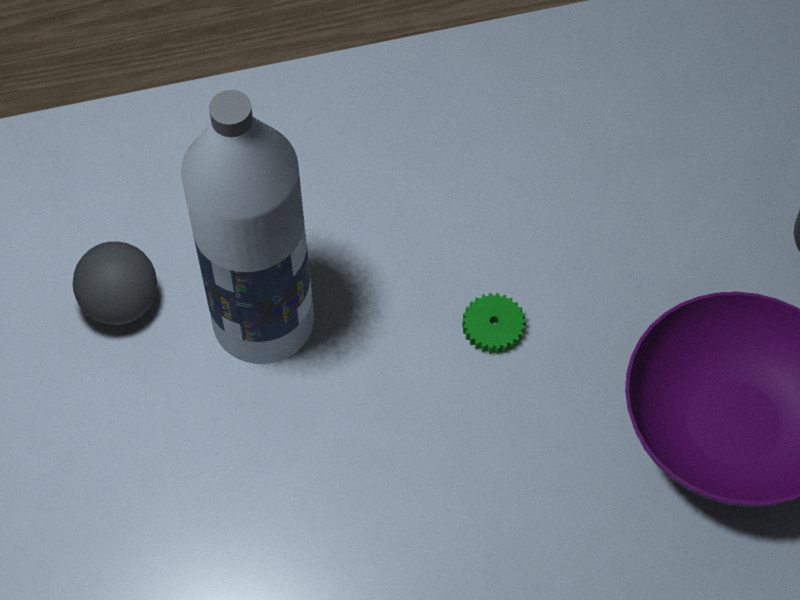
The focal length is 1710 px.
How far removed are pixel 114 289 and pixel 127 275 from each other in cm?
1.6

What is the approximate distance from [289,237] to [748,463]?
1.393ft

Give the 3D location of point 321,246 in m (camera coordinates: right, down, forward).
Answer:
(-0.070, -0.047, 1.521)

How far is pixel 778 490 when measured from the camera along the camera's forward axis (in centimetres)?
138.0

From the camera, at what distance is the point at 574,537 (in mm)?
1384

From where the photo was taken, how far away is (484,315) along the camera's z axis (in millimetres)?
1472

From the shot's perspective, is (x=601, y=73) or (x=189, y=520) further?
(x=601, y=73)

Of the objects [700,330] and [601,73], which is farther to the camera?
[601,73]

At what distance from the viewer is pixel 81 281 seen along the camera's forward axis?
1.436 meters

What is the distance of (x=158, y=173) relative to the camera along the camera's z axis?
156.0cm

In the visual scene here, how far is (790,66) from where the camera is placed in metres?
1.615

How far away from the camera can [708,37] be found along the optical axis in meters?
1.633

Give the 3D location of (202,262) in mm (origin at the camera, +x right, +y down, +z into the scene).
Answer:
(-156, -30, 1354)

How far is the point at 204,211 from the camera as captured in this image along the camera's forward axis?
4.155 ft

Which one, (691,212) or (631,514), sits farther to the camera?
(691,212)

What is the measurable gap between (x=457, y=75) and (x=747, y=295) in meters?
0.363

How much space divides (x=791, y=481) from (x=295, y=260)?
1.438 ft
